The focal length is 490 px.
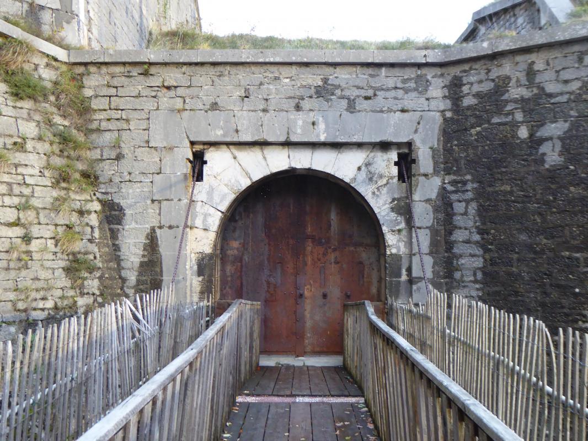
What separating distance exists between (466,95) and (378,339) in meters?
3.57

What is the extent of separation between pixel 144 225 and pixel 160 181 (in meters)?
0.57

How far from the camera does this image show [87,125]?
6043mm

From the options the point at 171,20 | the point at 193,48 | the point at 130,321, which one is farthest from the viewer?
the point at 171,20

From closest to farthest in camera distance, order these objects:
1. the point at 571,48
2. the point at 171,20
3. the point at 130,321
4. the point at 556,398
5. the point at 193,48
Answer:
the point at 556,398, the point at 130,321, the point at 571,48, the point at 193,48, the point at 171,20

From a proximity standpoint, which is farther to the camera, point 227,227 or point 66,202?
point 227,227

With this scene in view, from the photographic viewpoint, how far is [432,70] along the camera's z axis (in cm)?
598

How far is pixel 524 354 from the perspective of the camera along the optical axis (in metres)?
2.88

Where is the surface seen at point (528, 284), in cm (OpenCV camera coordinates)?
(253, 70, 532)

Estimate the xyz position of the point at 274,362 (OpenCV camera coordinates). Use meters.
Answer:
(-0.26, 1.90, 6.54)

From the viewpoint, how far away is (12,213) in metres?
5.29

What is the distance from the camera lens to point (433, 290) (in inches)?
181

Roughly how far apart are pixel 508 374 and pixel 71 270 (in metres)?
4.82

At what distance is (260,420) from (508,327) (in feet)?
6.62

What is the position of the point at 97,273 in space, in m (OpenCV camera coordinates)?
(-2.36, 0.64, 5.91)

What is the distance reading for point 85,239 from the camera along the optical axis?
19.4 feet

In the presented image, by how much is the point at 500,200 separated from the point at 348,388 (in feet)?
8.82

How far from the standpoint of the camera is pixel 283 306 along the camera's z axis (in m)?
6.95

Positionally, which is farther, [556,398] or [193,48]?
[193,48]

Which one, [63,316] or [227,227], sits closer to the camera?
[63,316]

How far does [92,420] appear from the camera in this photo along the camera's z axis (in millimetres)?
3289

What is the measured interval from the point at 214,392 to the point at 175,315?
1.36 m

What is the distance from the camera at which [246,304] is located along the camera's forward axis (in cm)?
514
